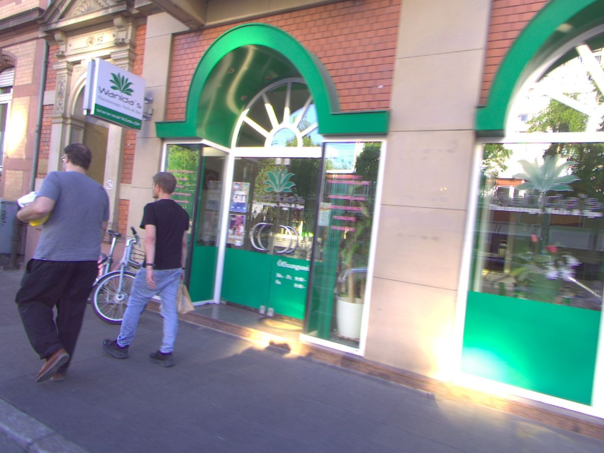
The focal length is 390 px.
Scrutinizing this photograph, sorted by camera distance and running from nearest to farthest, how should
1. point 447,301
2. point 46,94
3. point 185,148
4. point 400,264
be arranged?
1. point 447,301
2. point 400,264
3. point 185,148
4. point 46,94

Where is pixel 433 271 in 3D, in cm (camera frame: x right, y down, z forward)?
(126, 41, 364)

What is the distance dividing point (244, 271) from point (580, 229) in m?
7.40

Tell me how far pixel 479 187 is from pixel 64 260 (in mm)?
3636

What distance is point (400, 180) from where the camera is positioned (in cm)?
386

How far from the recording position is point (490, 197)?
3.56m

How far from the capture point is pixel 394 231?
12.7 ft

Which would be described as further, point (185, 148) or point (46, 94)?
point (46, 94)

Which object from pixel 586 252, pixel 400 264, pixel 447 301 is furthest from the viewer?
pixel 586 252

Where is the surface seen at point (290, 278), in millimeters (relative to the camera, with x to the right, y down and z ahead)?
(-156, 675, 5211)

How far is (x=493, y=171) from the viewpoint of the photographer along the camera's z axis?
3585 mm

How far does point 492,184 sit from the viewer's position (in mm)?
3697

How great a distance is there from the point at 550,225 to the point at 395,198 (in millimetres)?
6567

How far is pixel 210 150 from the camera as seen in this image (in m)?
5.86

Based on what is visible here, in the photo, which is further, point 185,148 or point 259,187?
point 259,187

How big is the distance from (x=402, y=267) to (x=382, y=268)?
0.68 feet

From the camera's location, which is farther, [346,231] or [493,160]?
[346,231]

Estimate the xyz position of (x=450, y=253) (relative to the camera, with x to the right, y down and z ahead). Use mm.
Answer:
(1397, 244, 3566)

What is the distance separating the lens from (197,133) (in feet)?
17.3

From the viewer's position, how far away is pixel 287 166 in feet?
17.5

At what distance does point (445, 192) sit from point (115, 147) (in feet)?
17.0

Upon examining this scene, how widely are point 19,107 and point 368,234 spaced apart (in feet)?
25.4

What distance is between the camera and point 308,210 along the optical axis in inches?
422
